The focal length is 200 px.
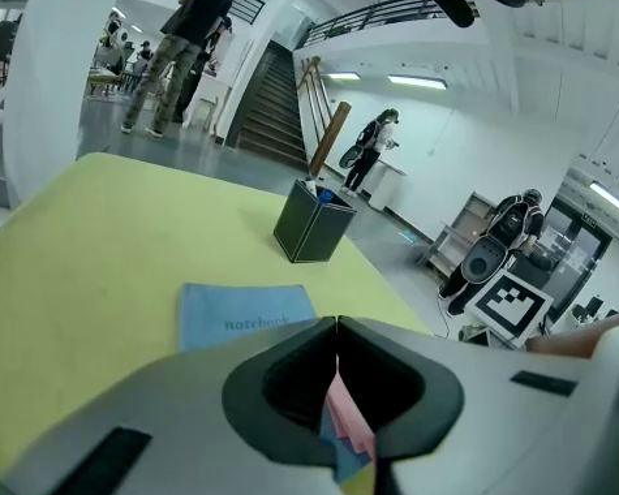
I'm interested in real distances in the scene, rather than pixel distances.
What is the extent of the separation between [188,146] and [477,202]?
11.898 ft

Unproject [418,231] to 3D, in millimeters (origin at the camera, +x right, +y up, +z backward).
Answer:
(1747, 228, -2852)

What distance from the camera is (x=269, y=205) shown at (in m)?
0.46

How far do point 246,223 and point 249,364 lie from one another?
0.32 meters

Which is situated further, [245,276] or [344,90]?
[344,90]

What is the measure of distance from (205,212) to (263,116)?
3288mm

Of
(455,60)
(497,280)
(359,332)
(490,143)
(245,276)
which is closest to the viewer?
(359,332)

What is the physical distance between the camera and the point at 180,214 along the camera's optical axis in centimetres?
29.3

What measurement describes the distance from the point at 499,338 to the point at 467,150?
10.947 feet

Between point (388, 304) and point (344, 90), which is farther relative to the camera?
point (344, 90)

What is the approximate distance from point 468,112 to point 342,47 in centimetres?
263.5

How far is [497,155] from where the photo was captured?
1.83m

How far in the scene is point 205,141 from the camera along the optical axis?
2075 millimetres

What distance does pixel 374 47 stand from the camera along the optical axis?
209.1cm

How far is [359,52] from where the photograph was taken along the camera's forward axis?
96.61 inches

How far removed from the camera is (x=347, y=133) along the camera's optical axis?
3.81 m

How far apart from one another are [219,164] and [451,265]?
3.11 meters

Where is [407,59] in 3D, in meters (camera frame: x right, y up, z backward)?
(1.501, 2.979, -2.030)

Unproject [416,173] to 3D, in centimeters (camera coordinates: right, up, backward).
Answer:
(177.1, 120.0, -281.5)

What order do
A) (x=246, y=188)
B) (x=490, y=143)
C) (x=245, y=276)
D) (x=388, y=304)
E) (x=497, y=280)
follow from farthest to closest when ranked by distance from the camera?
(x=490, y=143)
(x=246, y=188)
(x=388, y=304)
(x=245, y=276)
(x=497, y=280)

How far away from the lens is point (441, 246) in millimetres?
2464

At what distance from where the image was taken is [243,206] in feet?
1.32
